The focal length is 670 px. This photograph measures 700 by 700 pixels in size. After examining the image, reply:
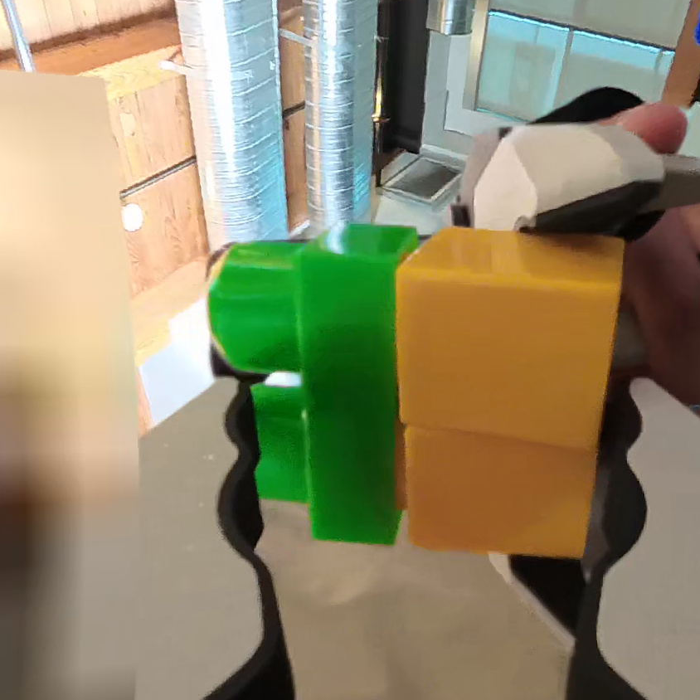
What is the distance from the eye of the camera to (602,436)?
0.12m

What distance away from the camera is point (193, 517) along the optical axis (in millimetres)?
91

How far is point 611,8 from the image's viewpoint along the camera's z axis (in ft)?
15.76

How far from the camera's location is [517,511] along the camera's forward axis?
132 millimetres

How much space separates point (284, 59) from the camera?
167.76 inches

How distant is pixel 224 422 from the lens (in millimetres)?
111

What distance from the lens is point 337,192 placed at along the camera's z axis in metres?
4.11

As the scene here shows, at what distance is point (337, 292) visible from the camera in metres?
0.13
